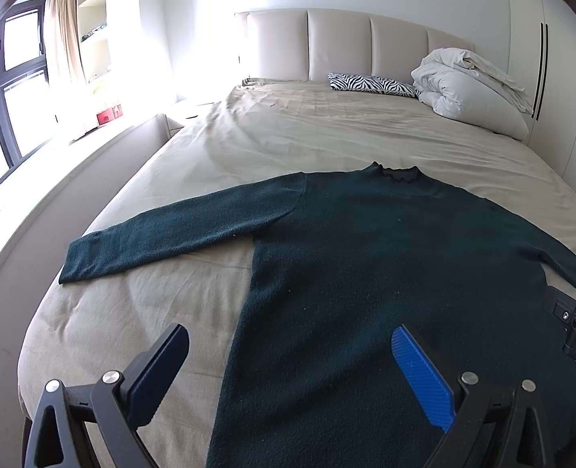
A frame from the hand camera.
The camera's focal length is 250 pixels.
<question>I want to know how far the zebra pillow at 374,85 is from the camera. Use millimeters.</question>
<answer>1234 millimeters.</answer>
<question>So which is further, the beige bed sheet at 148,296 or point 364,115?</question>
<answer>Point 364,115.</answer>
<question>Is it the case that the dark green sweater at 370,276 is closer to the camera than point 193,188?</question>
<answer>Yes.</answer>
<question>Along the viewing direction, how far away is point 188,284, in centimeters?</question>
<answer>26 centimeters.</answer>
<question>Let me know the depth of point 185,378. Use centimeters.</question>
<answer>18 centimeters.</answer>
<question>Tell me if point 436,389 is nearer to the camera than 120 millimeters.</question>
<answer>Yes.</answer>
